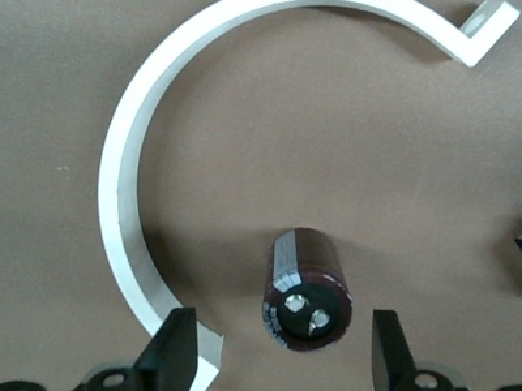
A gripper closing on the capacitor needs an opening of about 3 cm.
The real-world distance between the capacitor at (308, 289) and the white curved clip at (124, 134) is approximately 8 cm.
